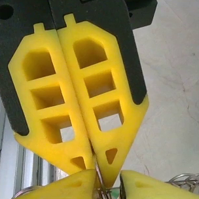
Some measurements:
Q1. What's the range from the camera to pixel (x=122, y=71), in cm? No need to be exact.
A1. 9 cm.

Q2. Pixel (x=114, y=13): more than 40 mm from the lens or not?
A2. Yes.

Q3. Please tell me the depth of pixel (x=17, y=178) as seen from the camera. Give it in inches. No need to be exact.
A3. 11 in.

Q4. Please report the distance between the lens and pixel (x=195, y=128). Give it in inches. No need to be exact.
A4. 10 in.

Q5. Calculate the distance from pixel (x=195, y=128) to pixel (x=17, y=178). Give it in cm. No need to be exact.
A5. 19 cm.

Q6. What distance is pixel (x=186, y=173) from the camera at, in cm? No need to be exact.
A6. 23 cm.

